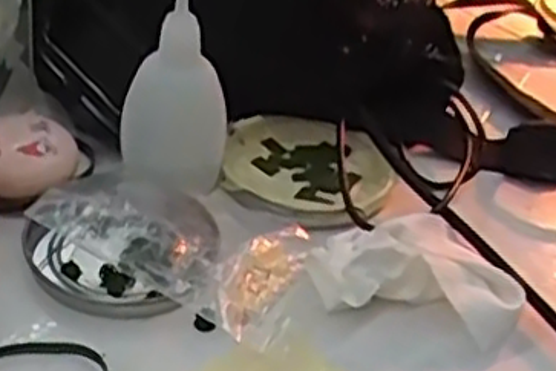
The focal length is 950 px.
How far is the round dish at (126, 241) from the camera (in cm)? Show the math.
Opposite edges: (27, 210), (215, 283)
True size ~ 8.3 cm
Apparent size = sqrt((215 - 27)**2 + (283 - 210)**2) = 202 px
Distance = focal length * true size / apparent size = 950 * 8.3 / 202 = 39.0 cm
